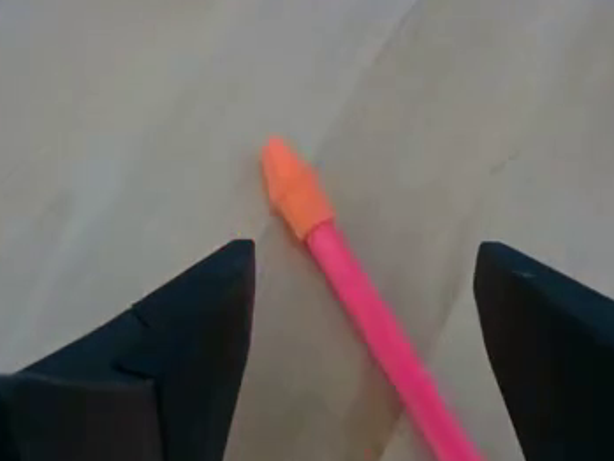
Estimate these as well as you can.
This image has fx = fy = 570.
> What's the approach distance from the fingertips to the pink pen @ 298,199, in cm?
3.2 cm forward.
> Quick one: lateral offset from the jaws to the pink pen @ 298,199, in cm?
From here, 1.5 cm left.
